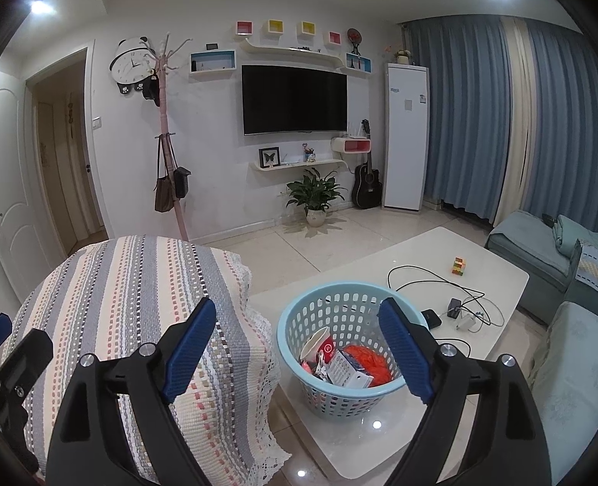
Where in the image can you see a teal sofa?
[530,244]

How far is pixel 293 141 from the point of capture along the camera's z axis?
207.6cm

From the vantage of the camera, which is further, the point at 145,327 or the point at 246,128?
the point at 246,128

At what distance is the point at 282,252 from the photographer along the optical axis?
6.225 feet

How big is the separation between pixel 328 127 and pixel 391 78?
3.150 ft

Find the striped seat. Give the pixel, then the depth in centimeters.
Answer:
(120, 298), 32.6 centimeters

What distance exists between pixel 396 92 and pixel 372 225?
58.70 inches

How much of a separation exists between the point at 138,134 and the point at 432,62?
10.307ft

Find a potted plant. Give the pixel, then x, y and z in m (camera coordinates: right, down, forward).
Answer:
[315, 194], at (0.145, -0.428, 2.078)

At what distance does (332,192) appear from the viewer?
211.3cm

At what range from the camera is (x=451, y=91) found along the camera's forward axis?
184.9 centimetres

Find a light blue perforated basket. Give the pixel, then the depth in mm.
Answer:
[319,304], 496 mm

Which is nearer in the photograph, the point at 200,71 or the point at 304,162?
the point at 200,71

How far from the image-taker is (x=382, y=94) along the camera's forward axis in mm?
2304

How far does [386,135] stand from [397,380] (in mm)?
2590

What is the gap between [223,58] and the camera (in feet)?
4.676

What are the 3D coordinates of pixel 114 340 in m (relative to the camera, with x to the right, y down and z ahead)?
(-0.276, 0.146, 0.249)

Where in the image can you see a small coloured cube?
(458, 266)

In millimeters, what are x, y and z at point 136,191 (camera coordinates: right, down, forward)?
(-1331, -420, 1576)

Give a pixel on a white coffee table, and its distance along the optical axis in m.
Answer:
(410,256), 1.046 m

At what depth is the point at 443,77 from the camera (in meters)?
1.830

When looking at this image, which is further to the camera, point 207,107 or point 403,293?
point 207,107

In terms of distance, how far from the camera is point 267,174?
209.6 cm
